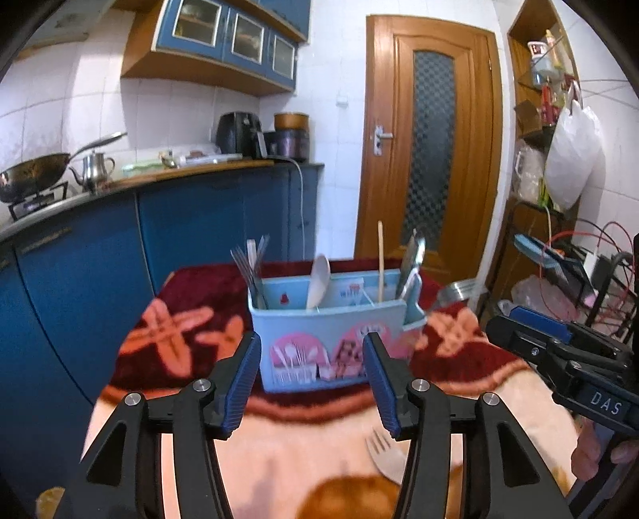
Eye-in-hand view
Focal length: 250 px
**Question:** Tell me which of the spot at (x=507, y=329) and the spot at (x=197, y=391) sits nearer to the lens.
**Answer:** The closer one is the spot at (x=197, y=391).

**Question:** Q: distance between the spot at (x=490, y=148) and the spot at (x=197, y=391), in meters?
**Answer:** approx 1.644 metres

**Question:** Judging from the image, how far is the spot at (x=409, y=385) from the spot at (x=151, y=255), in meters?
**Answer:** Straight line: 0.746 metres.

